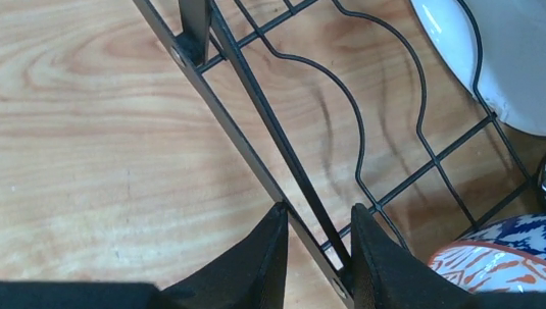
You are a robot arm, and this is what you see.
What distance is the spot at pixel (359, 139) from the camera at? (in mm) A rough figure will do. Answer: 215
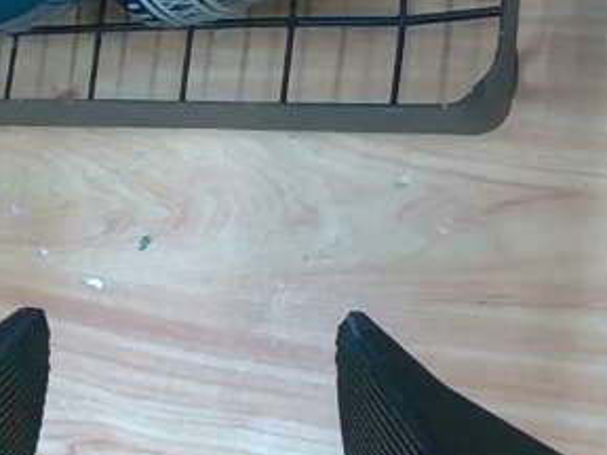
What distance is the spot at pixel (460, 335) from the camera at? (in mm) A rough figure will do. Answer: 292
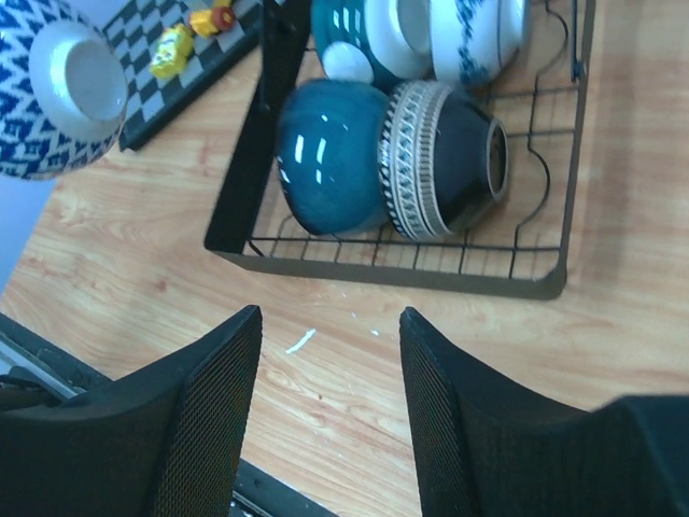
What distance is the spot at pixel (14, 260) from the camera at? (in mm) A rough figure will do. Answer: 762
